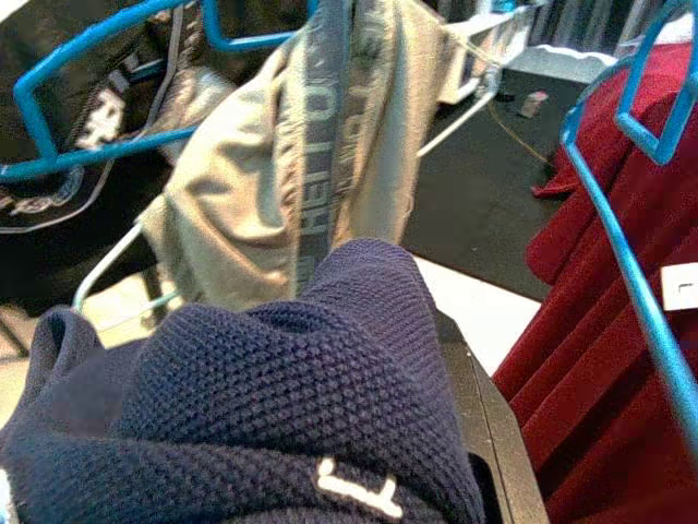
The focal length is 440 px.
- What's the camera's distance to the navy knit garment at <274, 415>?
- The picture puts the navy knit garment at <274, 415> at a depth of 5.6 cm.
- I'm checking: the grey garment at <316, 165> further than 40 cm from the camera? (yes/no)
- No.
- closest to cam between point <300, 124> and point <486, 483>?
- Point <300, 124> and point <486, 483> differ in depth, and the closer of them is point <486, 483>.
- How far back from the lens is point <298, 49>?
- Point <298, 49> has a depth from the camera of 24.8 cm.
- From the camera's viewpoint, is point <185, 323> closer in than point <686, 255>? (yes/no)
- Yes.
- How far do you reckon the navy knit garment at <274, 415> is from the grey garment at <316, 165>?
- The navy knit garment at <274, 415> and the grey garment at <316, 165> sit about 22.2 cm from each other.
